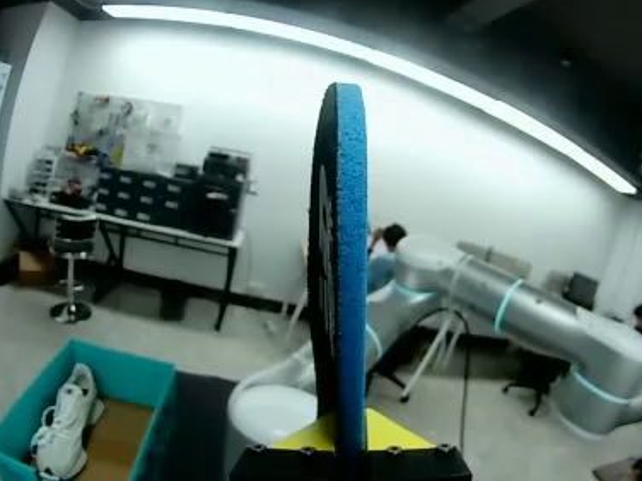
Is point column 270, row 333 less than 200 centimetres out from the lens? no
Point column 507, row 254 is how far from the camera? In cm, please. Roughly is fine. Maybe 354 centimetres.
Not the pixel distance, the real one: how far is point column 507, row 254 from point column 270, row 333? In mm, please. About 2605 millimetres, straight-line.
